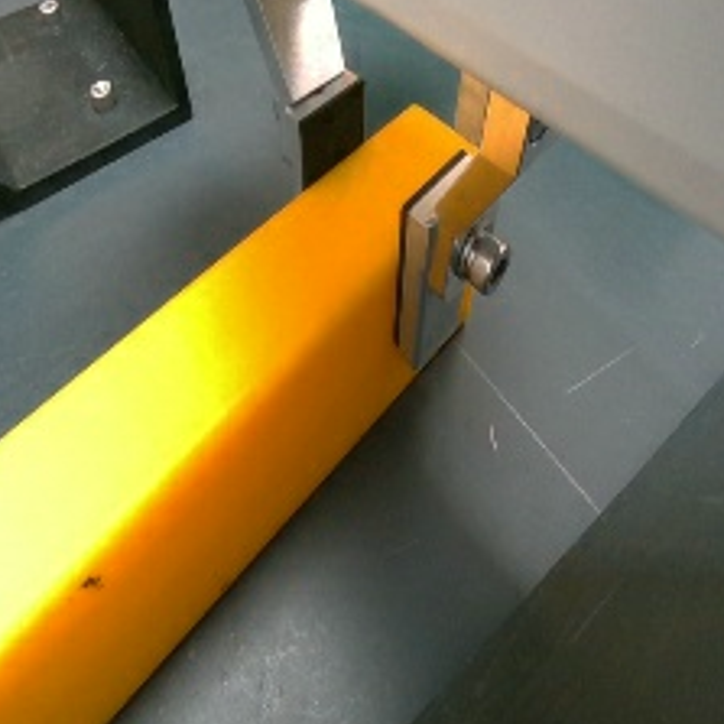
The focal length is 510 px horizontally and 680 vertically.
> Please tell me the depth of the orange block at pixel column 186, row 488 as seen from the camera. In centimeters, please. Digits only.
11.5
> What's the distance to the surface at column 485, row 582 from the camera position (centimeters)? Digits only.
13.4
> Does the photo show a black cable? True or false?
False.
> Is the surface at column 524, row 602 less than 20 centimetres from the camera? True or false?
True.
